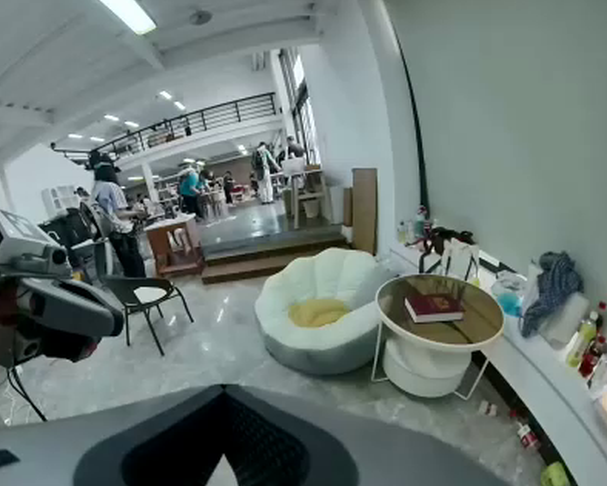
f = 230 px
(1) depth from camera for the surface at (332,326)
(1) 2.1 feet (2) 4.3 feet (3) 9.1 feet
Solution: 2
(2) Give me the depth of the book at (433,307).
(1) 3.2 feet (2) 5.1 feet
Solution: 1
(3) The surface at (48,391) and the surface at (181,233): which of them is farther from the lens?
(1) the surface at (48,391) (2) the surface at (181,233)
Solution: 2
(4) From where this photo was taken, how far away is the sofa at (348,280)?
(1) 9.9 feet (2) 5.4 feet (3) 2.9 feet (4) 1.6 feet
Solution: 2
(5) What distance separates the surface at (48,391) from the book at (433,307)?
(1) 8.4 feet (2) 17.5 feet (3) 36.5 feet
Solution: 1
(6) What is the distance between the camera and the surface at (68,386)?
(1) 2.1 feet (2) 3.0 feet (3) 4.4 feet
Solution: 2
(7) Say the depth of the surface at (384,247).
(1) 15.6 feet (2) 7.8 feet
Solution: 2
(8) Which one is more distant from the lens: the surface at (184,326) or the surface at (381,255)?
(1) the surface at (381,255) (2) the surface at (184,326)
Solution: 1
